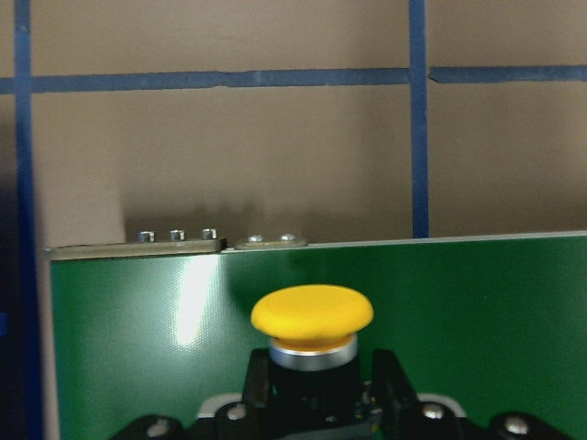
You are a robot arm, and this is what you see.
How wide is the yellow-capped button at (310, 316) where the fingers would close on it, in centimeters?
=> 4.0 cm
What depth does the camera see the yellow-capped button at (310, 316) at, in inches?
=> 5.3 in
